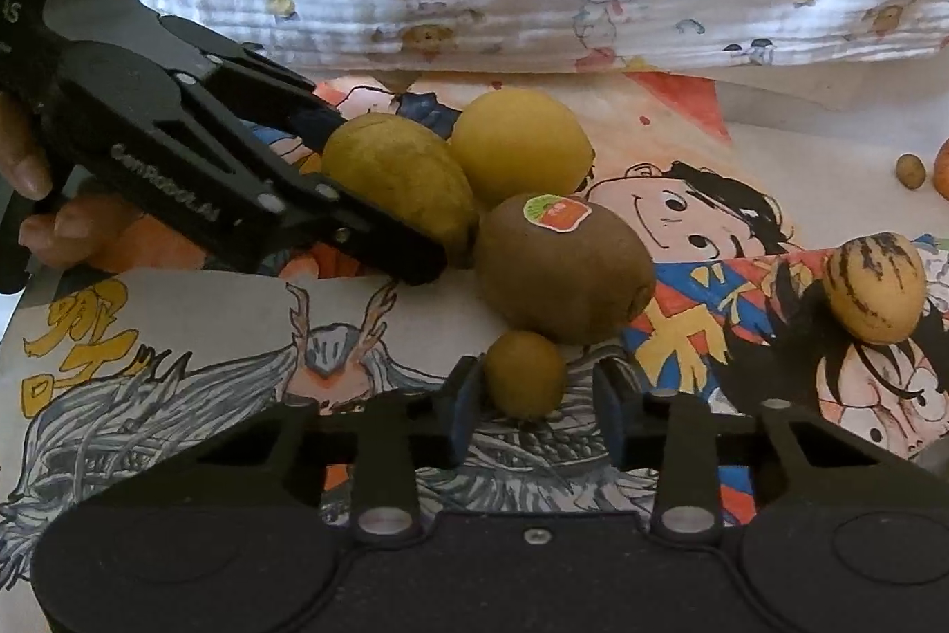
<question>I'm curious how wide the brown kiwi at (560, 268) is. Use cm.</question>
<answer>6.2 cm</answer>
